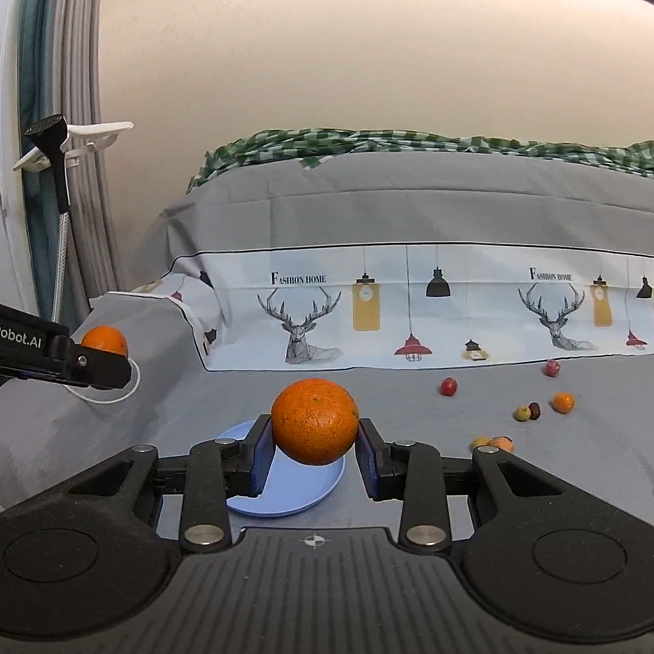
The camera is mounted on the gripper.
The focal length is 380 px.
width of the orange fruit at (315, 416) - 3 centimeters
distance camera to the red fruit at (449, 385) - 63 centimeters
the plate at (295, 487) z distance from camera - 46 centimeters
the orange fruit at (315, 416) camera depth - 13 centimeters
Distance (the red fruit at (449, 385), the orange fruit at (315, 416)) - 55 centimeters
